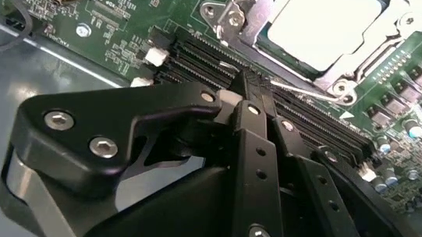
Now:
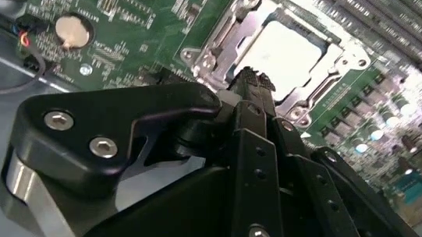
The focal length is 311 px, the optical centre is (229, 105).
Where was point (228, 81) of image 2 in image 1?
[259, 46]
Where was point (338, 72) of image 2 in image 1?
[399, 34]
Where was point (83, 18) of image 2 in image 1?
out of view
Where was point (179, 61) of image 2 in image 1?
[199, 19]
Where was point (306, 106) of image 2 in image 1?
[353, 79]
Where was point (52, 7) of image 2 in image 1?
out of view
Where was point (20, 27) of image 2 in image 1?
out of view
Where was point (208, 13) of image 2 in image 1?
out of view
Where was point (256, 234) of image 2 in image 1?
on the gripper
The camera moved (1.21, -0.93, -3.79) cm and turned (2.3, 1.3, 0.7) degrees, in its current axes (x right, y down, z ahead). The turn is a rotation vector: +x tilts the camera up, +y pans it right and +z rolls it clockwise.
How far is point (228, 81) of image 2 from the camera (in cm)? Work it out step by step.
Same point in image 1: (259, 46)
Lens distortion: small
Corrected for the turn = (259, 46) rotated by (-2.3, -1.3, -0.7) degrees = (251, 59)
Disparity in x = 251 − 228 = 23 px
Pixels from centre = 251 − 229 = 22 px
Depth = (focal length × move right − pixels from centre × move ahead) / disparity = (311 × 1.21 − 22 × (-3.79)) / 23 = (376.31 − (-83.38)) / 23 = 459.69 / 23 = 20.0 cm
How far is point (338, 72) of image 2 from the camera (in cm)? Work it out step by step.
Same point in image 1: (399, 34)
Lens distortion: small
Corrected for the turn = (399, 34) rotated by (-2.3, -1.3, -0.7) degrees = (388, 46)
Disparity in x = 388 − 338 = 50 px
Pixels from centre = 388 − 229 = 159 px
Depth = (focal length × move right − pixels from centre × move ahead) / disparity = (311 × 1.21 − 159 × (-3.79)) / 50 = (376.31 − (-602.61)) / 50 = 978.92 / 50 = 19.6 cm
